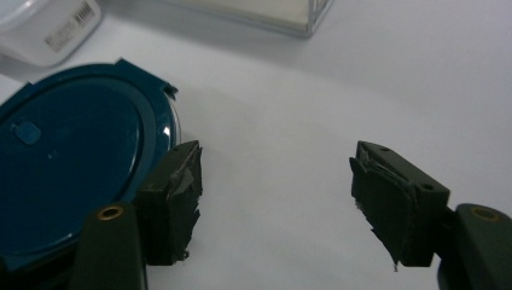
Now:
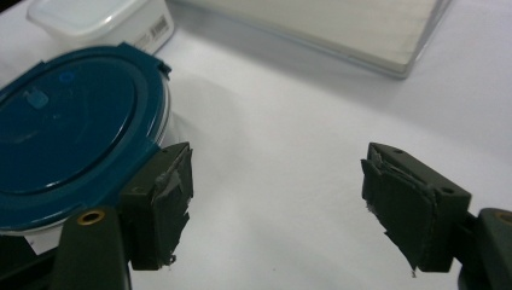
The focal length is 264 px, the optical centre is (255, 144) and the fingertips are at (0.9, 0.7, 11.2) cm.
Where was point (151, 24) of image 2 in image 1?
[74, 10]
